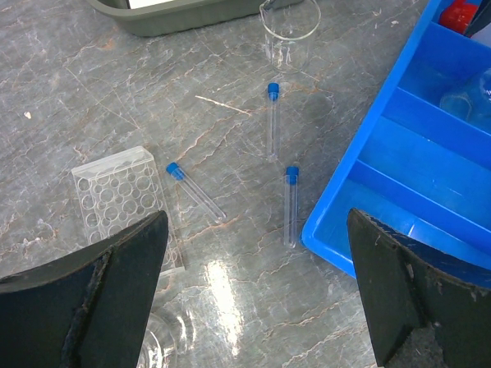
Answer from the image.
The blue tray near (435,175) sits 10.4 inches from the gripper's fingertips.
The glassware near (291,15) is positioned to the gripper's right.
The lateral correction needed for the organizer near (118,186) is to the left.
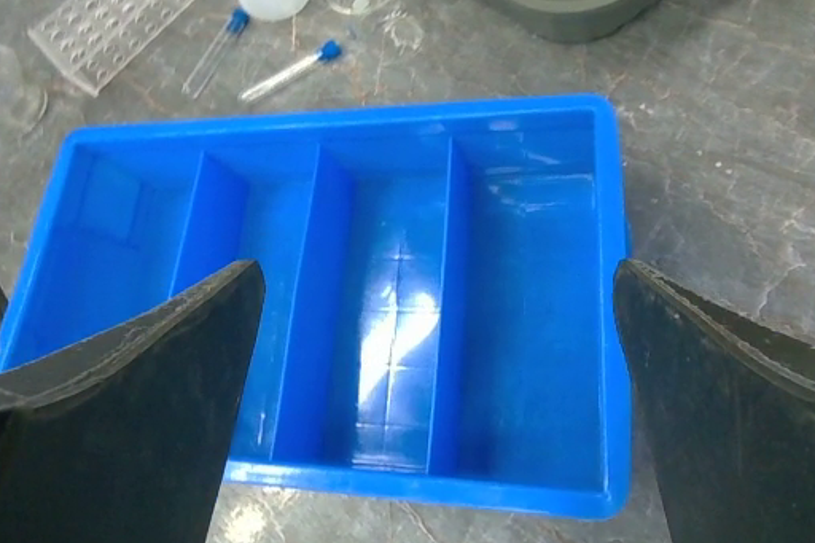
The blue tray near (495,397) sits 9.1 inches from the gripper's fingertips.
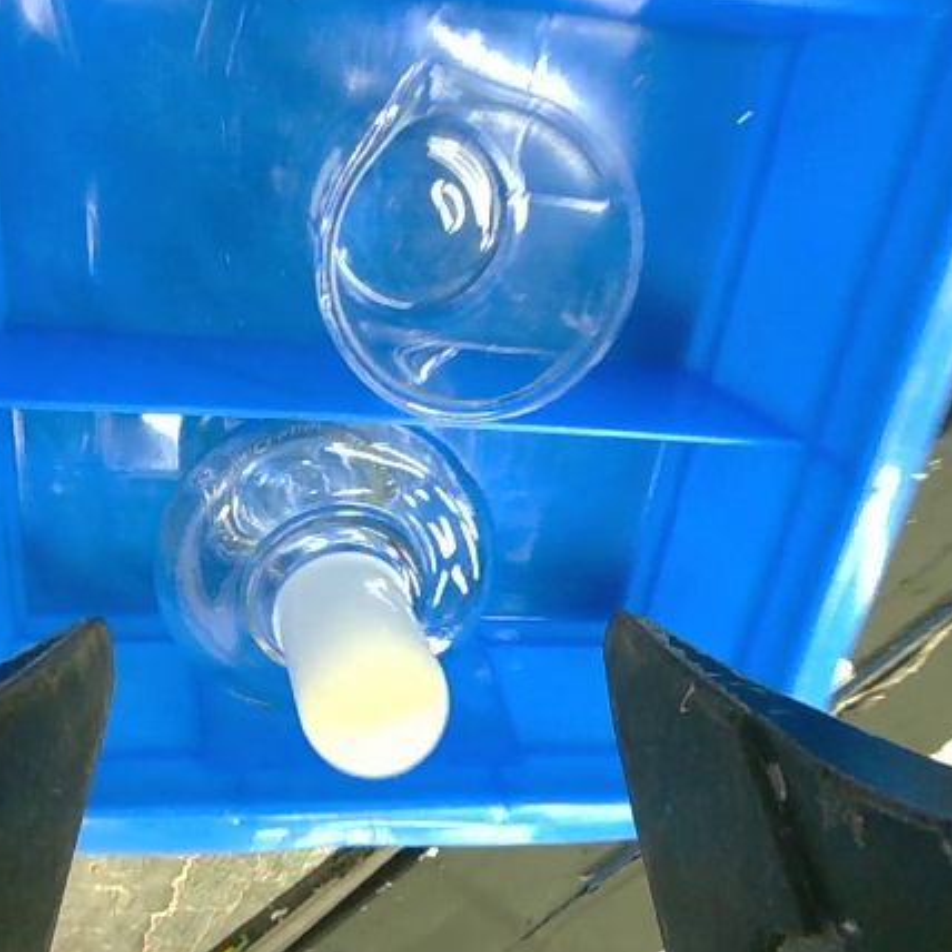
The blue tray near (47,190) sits 5.1 inches from the gripper's fingertips.
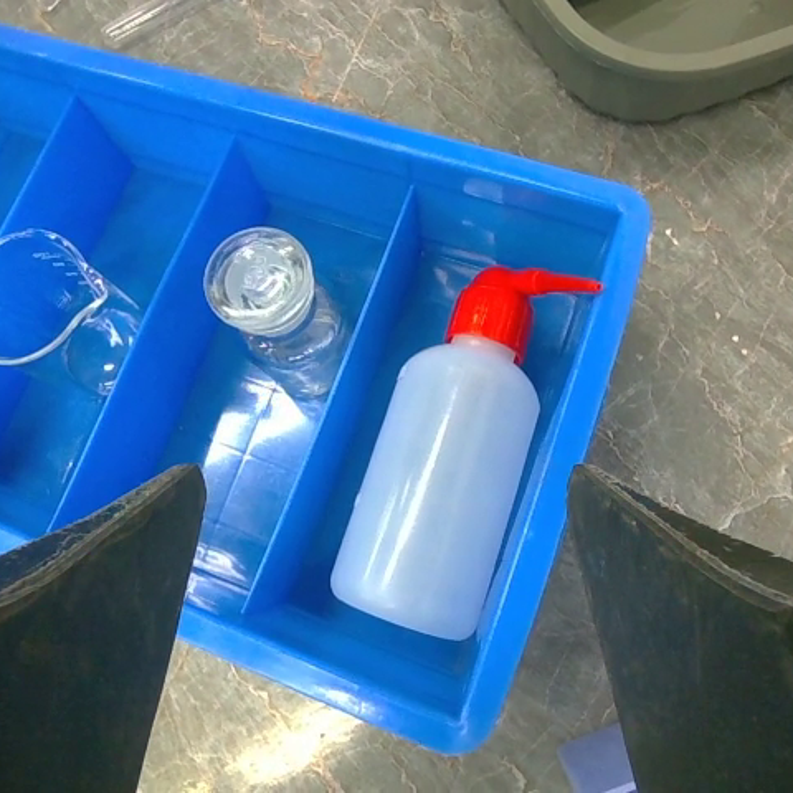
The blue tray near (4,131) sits 13.2 inches from the gripper's fingertips.
